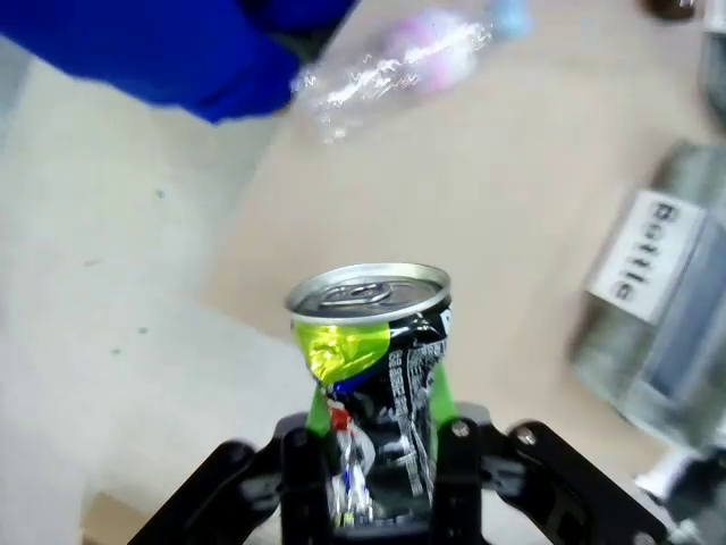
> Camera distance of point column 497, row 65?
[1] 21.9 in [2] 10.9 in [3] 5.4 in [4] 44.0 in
2
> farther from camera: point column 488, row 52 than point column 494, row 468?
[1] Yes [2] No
1
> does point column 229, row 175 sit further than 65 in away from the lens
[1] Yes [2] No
2
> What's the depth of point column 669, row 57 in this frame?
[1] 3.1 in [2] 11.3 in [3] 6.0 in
2
